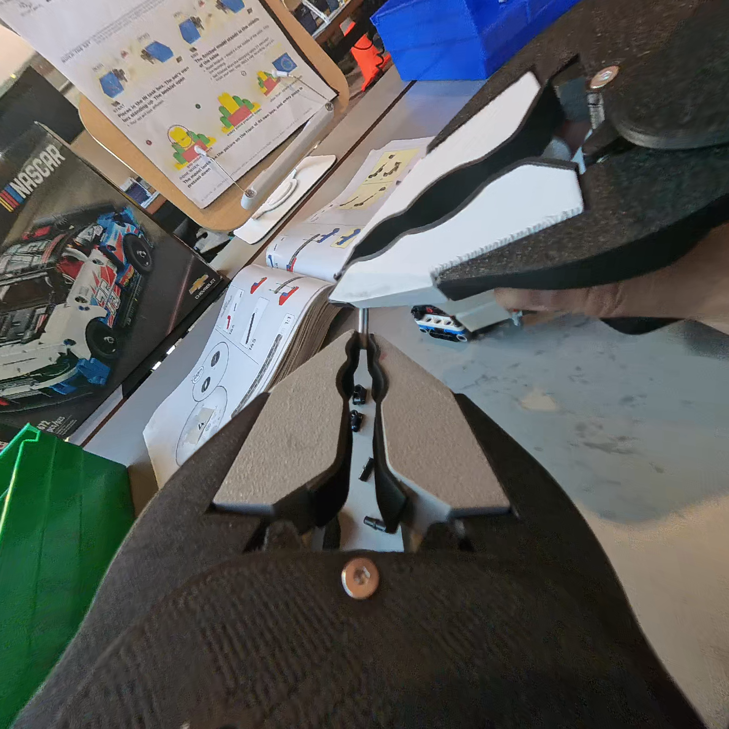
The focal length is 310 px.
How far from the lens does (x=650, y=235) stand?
2.48 inches

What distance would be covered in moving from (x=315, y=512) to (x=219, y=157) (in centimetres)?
53.2

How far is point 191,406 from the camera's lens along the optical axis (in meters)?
0.349

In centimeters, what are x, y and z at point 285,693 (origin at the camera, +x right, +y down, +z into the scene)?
(-1.0, 4.2, 3.9)

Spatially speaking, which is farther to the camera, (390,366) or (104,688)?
(390,366)

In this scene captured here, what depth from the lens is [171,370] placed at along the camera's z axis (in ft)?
1.479

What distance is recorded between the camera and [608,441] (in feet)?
0.484

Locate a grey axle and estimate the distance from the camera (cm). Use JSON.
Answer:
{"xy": [363, 320], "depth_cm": 14.4}

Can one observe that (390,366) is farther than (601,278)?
Yes

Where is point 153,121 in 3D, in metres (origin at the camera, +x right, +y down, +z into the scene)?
(-0.285, -0.328, 0.412)

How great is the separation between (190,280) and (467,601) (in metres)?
0.583

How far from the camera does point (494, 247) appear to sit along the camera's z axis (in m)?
0.086

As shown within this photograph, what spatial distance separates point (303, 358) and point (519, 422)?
7.27 inches

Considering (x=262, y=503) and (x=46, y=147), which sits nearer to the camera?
(x=262, y=503)

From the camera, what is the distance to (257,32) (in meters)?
0.448

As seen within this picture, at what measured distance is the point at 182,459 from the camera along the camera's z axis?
0.982ft

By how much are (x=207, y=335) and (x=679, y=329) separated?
488mm

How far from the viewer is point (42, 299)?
42.5 cm
